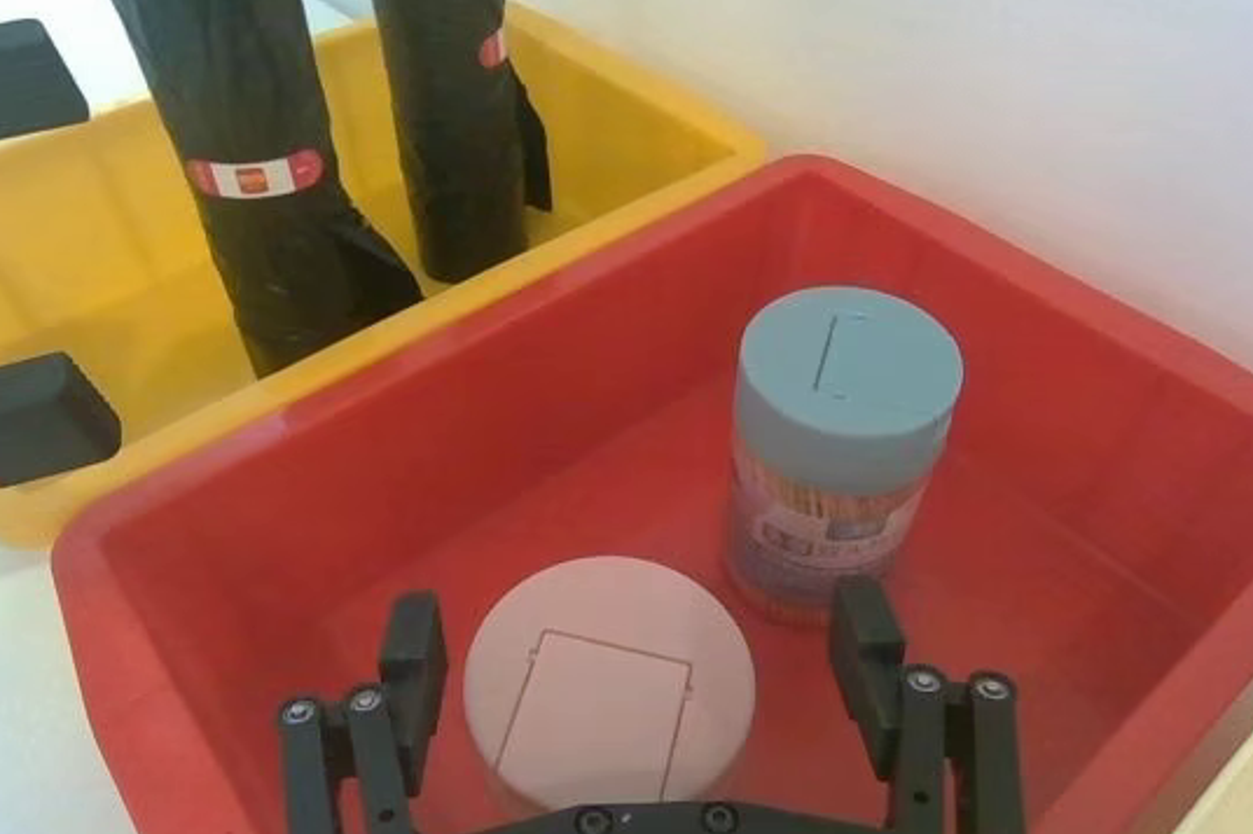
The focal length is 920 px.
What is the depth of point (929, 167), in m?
0.300
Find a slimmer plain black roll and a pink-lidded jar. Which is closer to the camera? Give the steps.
Slimmer plain black roll: pixel (447, 66), depth ≈ 27.6 cm
Pink-lidded jar: pixel (606, 685), depth ≈ 15.2 cm
Comparison: 15.2 < 27.6
Closer to the camera: pink-lidded jar
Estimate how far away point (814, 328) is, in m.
0.204
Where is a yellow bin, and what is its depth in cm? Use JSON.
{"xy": [82, 232], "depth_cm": 31.9}
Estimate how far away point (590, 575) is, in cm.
16.2
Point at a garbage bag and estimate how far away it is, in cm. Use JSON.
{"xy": [223, 89], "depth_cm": 21.3}
